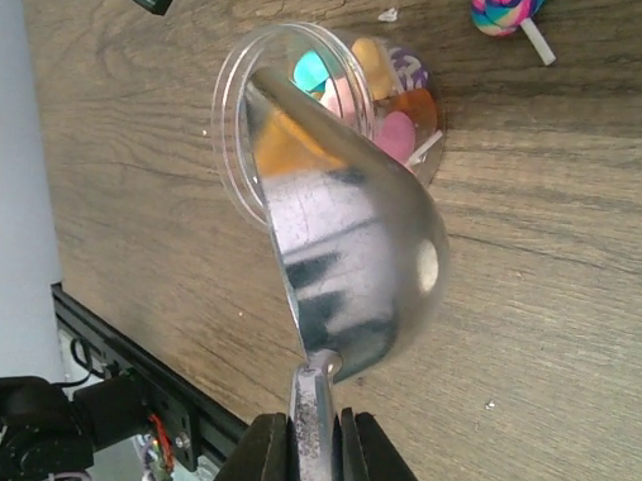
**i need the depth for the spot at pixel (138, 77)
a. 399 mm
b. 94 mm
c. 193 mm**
a.

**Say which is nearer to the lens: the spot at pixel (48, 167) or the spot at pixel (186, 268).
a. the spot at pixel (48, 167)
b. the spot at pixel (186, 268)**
b.

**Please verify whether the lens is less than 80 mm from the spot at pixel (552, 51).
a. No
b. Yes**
a.

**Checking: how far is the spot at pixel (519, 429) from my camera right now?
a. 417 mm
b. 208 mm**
b.

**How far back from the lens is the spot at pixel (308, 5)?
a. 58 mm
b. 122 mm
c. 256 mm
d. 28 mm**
c.

